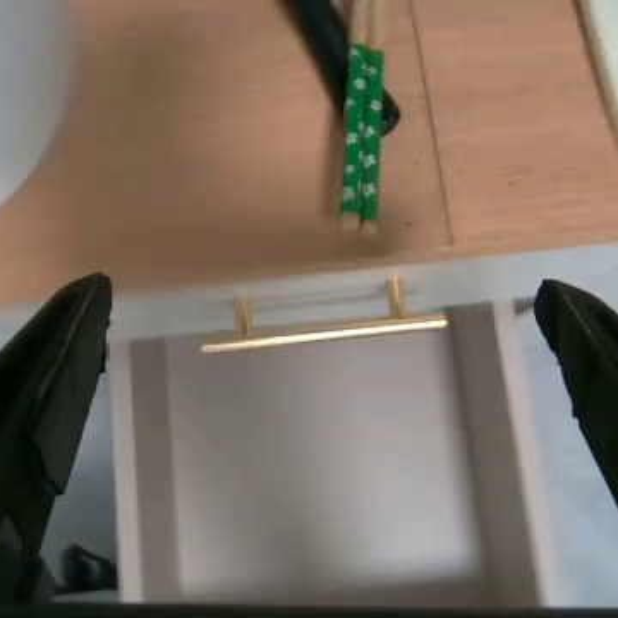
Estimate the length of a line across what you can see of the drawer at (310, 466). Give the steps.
Physical span ≈ 35.8 cm
Opposite edges: (117, 478), (537, 453)
Span in the image = √((537 - 117)² + (478 - 453)²) = 421 px
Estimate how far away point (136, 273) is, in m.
0.235
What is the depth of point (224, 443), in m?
0.607
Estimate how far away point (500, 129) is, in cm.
24.2
